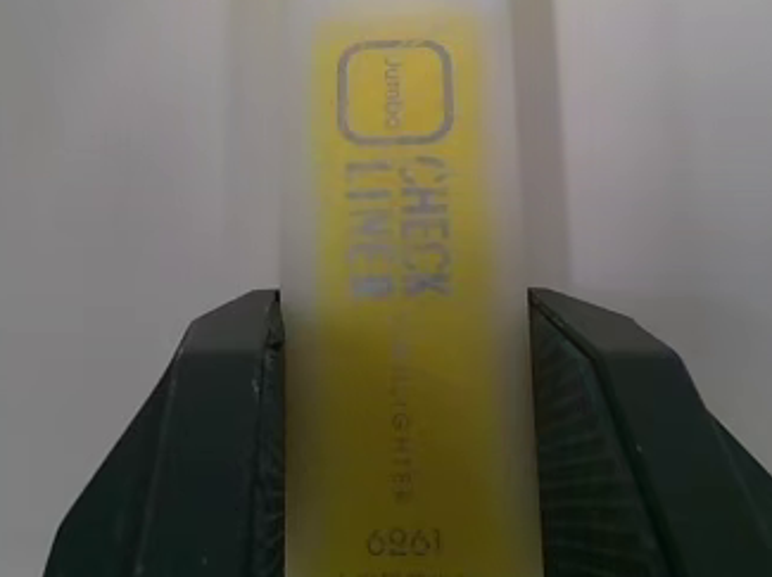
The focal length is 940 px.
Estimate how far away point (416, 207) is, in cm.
9.0
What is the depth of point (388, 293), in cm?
8.9
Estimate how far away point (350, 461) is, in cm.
8.7
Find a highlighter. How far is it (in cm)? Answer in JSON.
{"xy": [412, 198], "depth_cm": 9.0}
